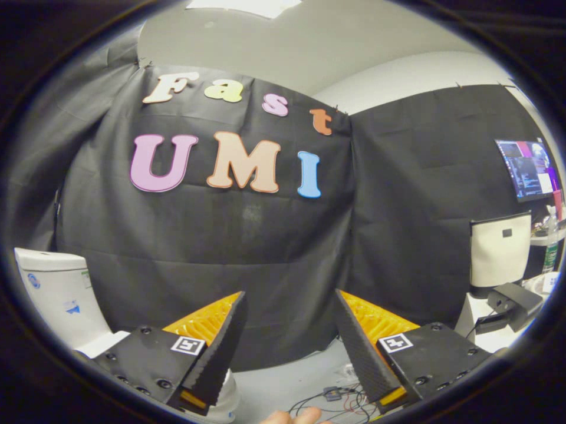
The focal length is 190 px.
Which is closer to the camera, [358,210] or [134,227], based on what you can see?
[134,227]

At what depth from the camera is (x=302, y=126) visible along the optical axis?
1055 mm

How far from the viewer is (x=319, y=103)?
1187 mm

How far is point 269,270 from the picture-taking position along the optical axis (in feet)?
2.683

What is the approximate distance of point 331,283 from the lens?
3.062ft

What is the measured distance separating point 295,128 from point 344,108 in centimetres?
105.0

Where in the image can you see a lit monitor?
[529,169]

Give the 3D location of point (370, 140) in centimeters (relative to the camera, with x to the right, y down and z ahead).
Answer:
(59.7, -57.9, 115.8)

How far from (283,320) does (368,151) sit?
49.96 inches

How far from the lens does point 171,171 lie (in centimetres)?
69.3

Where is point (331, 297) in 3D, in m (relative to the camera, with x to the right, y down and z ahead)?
(0.251, 0.521, 0.907)

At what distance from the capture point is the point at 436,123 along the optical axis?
773 millimetres

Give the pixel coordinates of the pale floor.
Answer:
(289, 383)

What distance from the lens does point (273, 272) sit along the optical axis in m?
0.823

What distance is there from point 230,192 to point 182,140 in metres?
0.359

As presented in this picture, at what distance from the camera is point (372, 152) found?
113.5 cm

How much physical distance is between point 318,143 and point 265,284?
3.063 ft

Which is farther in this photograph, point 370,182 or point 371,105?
point 371,105
